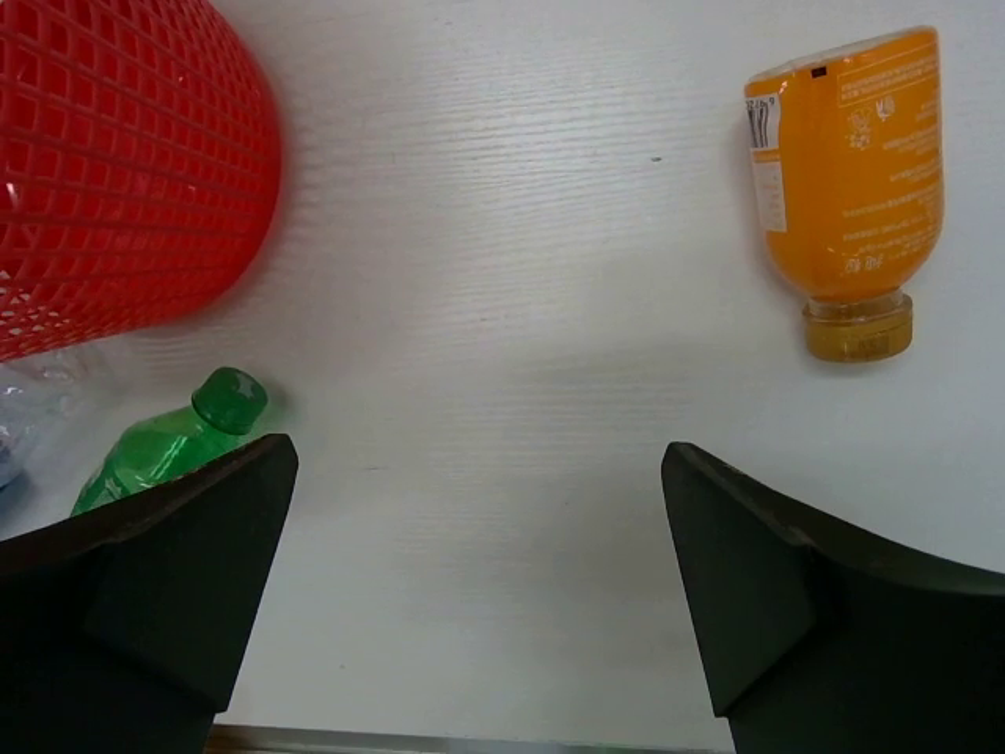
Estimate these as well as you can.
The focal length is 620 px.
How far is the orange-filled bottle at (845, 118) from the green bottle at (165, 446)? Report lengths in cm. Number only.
31.8

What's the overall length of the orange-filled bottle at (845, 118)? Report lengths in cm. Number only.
11.6

